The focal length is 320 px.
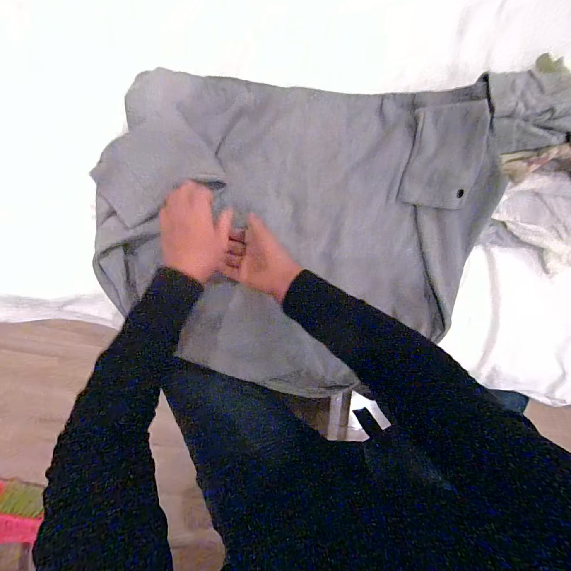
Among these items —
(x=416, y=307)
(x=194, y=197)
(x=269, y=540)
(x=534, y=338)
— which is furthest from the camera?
(x=534, y=338)

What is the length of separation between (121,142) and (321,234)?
0.317 meters

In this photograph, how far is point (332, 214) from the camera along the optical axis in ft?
1.764

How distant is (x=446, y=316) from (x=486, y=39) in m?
0.525

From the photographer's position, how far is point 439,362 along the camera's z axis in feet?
1.142

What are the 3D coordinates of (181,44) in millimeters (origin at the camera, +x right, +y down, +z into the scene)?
(-204, -473, 648)

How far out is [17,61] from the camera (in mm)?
524

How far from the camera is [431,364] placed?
35.6 centimetres

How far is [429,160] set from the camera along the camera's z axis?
1.714 feet

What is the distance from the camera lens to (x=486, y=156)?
494 millimetres

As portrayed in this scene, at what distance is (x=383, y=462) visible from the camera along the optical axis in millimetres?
406

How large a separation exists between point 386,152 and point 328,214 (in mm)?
141

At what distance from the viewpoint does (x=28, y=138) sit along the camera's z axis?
547 millimetres

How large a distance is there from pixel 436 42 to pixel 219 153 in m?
0.475

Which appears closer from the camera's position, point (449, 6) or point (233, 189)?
point (233, 189)

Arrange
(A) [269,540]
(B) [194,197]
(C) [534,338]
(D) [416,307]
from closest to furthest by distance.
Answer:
(B) [194,197]
(A) [269,540]
(D) [416,307]
(C) [534,338]

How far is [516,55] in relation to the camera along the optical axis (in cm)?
60.2

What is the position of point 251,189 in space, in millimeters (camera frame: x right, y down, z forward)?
(-54, -151, 510)

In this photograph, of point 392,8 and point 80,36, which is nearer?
point 80,36

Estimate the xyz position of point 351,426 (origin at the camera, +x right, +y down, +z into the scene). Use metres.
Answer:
(0.099, 0.212, 0.471)

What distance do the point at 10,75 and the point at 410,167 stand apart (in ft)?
2.139

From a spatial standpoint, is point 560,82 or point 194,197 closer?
point 194,197

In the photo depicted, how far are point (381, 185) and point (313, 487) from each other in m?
0.488
